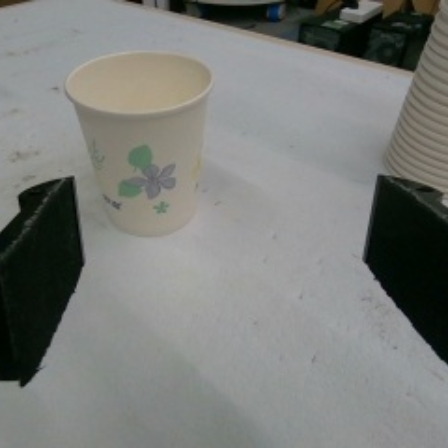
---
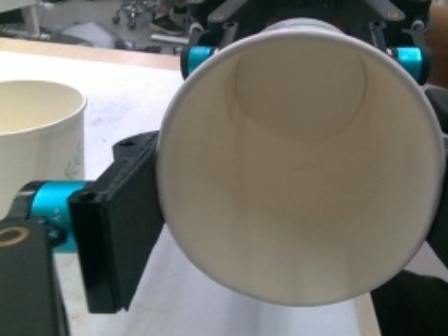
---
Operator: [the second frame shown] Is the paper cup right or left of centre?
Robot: Right.
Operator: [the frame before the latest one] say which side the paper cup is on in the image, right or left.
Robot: Left.
